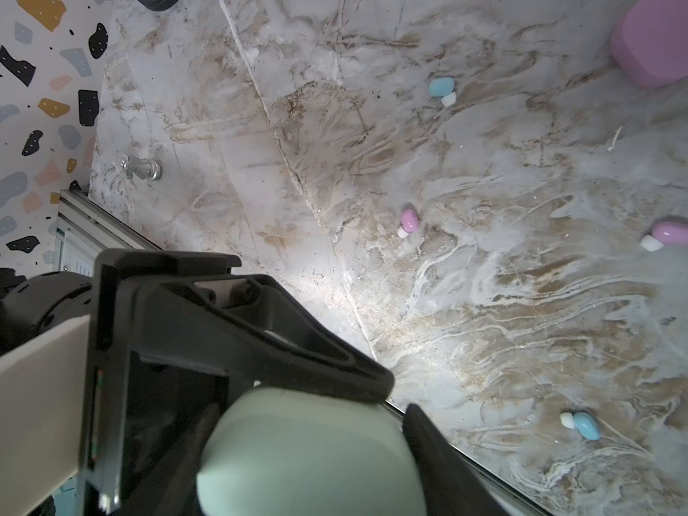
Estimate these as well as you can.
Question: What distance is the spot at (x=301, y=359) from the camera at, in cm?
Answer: approx. 8.6 cm

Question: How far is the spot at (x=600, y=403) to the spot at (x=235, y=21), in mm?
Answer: approx. 530 mm

